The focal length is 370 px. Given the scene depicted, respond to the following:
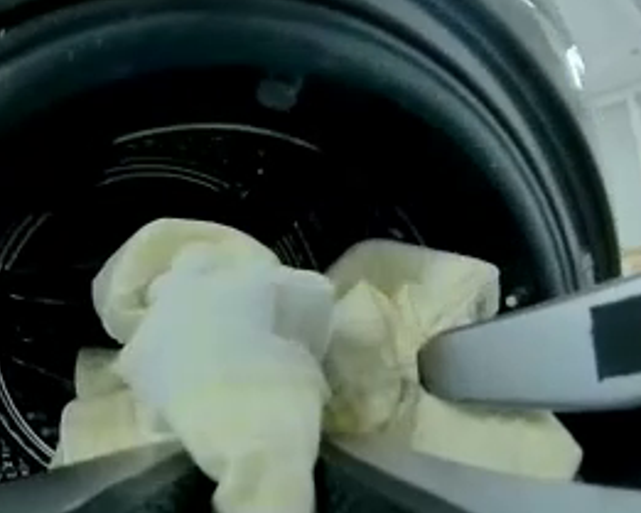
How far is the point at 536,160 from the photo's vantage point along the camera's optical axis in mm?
194

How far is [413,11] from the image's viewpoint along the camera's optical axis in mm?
148

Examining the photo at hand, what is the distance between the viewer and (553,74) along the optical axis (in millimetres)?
195

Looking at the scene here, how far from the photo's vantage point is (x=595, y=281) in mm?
232

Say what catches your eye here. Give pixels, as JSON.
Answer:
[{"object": "yellow cloth", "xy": [251, 342]}, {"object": "dark drum", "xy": [15, 332]}]

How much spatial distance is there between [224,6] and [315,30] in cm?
3.5

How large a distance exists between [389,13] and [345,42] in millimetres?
31

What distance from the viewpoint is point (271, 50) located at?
4.52 inches

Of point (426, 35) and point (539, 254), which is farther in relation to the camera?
point (539, 254)

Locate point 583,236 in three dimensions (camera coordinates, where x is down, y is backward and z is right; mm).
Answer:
(-12, -223, 171)

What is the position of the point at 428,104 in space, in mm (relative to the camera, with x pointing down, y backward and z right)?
(-65, -154, 48)

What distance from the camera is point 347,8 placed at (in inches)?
5.12

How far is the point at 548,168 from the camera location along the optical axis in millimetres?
202

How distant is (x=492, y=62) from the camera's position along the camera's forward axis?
0.573 ft

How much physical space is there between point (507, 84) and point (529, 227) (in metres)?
0.076

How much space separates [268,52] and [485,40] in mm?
122

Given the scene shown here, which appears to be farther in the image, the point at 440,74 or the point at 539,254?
the point at 539,254
